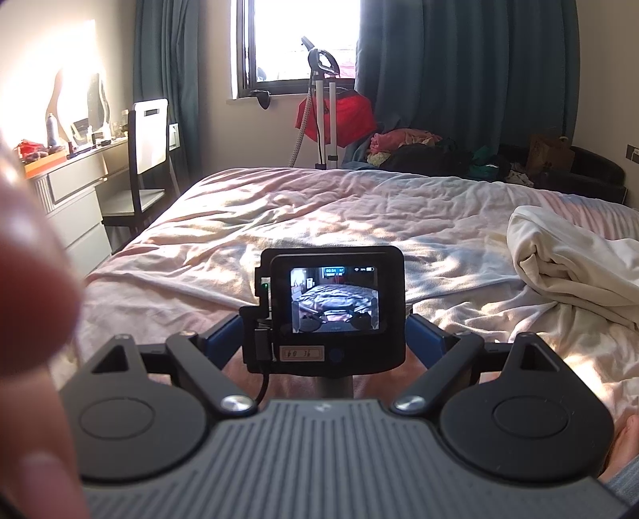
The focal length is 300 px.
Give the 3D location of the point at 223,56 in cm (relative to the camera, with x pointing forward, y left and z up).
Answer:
(155.7, 66.5, 125.0)

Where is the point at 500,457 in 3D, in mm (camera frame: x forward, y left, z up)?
(37, -31, -37)

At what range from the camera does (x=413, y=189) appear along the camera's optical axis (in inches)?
28.28

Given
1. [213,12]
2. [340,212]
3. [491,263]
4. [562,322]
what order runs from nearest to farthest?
[562,322], [491,263], [340,212], [213,12]

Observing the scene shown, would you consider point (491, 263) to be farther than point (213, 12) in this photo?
No

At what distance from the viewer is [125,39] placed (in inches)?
50.43

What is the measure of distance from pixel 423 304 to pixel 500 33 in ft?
6.224

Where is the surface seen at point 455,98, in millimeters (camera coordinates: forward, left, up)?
(1499, -773, 901)

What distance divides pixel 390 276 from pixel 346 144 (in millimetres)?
1391

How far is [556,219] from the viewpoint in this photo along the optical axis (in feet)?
1.450

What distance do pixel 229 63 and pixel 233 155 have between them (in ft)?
2.096

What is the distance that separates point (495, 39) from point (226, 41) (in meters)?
1.701

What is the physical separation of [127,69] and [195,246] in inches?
75.27

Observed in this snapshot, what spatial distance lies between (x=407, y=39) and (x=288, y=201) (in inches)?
55.55

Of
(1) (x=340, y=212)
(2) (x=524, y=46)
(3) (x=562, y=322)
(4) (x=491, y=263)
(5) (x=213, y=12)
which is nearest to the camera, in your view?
(3) (x=562, y=322)

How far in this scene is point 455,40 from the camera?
1.313 m

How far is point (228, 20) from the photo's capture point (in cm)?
143.4

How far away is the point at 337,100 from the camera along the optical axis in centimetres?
134.8

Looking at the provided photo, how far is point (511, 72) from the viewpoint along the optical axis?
4.443 ft

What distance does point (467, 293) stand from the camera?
0.374 metres

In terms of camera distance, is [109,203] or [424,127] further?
[424,127]

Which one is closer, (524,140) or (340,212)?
(340,212)

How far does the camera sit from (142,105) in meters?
1.068
